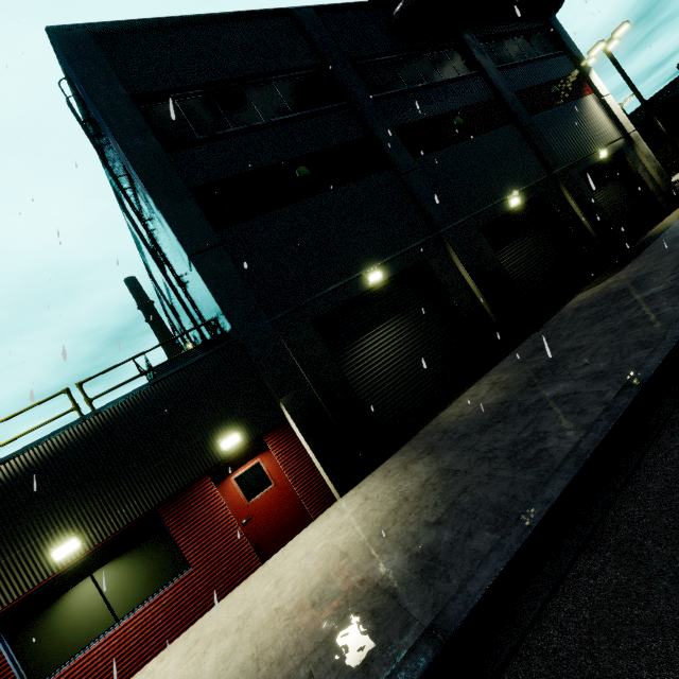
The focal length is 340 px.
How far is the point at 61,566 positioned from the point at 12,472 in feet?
6.92

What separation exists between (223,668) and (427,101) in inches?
719

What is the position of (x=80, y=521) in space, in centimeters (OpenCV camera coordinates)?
(-536, 376, 701)

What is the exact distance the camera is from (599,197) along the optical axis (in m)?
17.2

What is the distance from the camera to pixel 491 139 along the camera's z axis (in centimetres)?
1493

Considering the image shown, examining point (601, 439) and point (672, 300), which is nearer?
point (601, 439)

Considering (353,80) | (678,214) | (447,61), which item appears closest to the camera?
(353,80)

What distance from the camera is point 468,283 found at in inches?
483

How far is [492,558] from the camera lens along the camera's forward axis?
4.08 metres

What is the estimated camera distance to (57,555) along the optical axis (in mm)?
6641

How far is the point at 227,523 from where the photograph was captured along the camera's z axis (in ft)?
25.8

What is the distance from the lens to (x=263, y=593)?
654 centimetres

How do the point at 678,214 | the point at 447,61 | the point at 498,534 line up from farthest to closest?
the point at 678,214 > the point at 447,61 > the point at 498,534

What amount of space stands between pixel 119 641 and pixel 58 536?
240 cm

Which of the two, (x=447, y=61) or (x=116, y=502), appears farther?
(x=447, y=61)

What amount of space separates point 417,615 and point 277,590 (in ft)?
11.4

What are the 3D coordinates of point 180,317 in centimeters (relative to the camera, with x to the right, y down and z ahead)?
(-1045, -143, 2236)

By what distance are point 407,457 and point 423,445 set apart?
54 cm

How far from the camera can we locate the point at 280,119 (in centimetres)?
1139

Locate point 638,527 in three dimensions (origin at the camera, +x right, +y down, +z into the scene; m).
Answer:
(3.26, 2.06, 3.71)

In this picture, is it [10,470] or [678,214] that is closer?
[10,470]

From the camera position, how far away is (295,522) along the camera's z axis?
27.7ft

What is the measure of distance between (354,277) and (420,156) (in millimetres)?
6442
